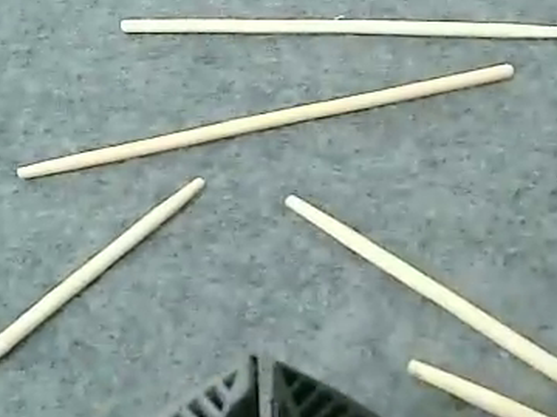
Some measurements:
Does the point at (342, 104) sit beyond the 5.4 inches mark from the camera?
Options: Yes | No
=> Yes
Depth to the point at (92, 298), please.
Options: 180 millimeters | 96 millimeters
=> 180 millimeters
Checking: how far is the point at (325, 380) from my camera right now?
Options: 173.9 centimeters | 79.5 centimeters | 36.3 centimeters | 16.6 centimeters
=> 16.6 centimeters
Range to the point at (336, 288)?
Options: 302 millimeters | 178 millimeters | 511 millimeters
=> 178 millimeters
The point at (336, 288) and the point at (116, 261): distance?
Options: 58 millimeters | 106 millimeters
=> 58 millimeters
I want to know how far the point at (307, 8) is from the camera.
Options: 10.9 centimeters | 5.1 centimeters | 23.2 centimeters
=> 23.2 centimeters
